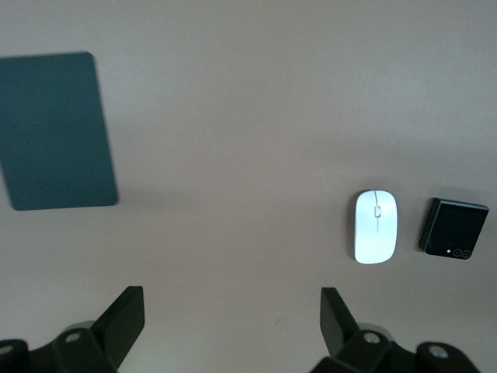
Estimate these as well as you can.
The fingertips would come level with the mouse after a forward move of 25 centimeters.
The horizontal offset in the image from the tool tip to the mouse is 18 centimeters right.
